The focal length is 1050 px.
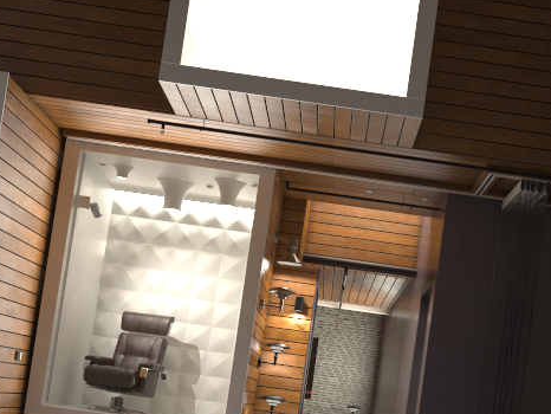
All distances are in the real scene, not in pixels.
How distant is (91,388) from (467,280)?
436 cm

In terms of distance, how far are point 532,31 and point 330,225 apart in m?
4.80

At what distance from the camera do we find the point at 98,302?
462 inches

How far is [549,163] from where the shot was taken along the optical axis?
881 centimetres

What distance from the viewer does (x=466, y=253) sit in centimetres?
1012

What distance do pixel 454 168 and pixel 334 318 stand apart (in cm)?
1038

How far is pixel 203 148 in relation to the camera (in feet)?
33.2

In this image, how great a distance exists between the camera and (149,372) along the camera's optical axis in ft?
34.9

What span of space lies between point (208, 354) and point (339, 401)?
26.4 ft

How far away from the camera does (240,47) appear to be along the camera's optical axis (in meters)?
9.93

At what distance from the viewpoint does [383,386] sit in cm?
1654

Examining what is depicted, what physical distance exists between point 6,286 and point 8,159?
1.10 metres

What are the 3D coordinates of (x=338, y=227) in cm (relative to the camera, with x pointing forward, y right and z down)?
(1323, 80, 26)

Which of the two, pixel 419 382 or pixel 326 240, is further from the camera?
pixel 326 240

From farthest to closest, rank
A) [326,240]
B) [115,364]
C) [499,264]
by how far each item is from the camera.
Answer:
1. [326,240]
2. [115,364]
3. [499,264]

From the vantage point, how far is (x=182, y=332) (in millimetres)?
11630

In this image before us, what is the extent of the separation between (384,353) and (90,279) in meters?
7.59

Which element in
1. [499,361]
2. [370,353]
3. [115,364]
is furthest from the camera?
[370,353]

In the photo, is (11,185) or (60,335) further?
(60,335)

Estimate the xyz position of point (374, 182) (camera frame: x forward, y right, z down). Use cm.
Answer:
(1044, 98, -24)

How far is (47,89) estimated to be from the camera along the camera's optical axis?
912 cm

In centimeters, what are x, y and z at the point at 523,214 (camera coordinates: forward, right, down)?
(900, 214, 6)
